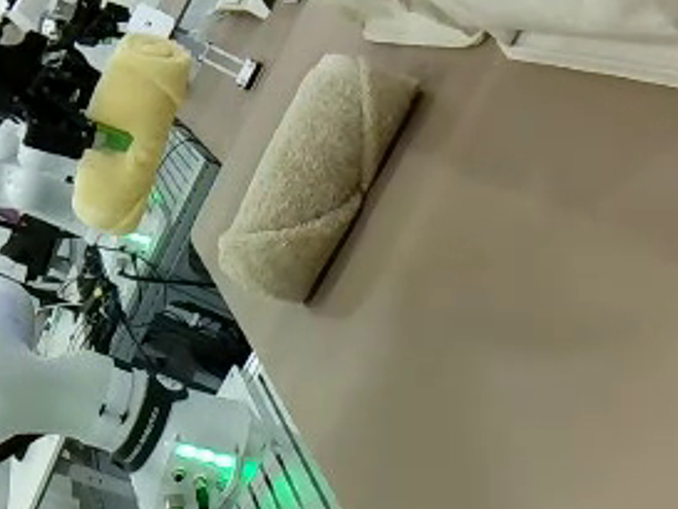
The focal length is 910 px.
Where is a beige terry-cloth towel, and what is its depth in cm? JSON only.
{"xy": [311, 180], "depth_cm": 71.1}
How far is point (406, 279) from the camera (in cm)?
62.3
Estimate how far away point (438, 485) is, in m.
0.496
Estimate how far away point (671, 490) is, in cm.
33.9
